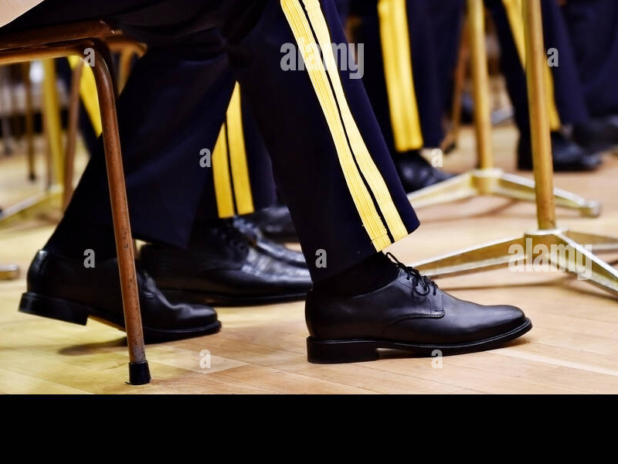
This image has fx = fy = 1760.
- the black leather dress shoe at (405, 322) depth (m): 2.130
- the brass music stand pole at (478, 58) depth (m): 3.106
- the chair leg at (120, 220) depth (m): 2.133
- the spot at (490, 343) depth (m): 2.142
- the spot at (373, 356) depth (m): 2.149
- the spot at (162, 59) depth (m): 2.395
